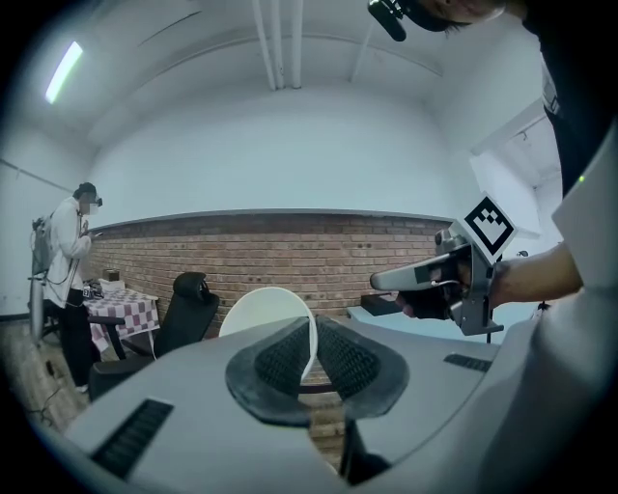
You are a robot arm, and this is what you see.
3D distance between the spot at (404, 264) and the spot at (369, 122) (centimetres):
128.2
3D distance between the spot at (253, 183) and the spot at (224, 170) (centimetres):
27.4
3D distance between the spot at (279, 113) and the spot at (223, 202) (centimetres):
90.4
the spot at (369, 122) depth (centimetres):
102.3
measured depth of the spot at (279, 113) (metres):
0.983
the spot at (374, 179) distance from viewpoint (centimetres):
95.9
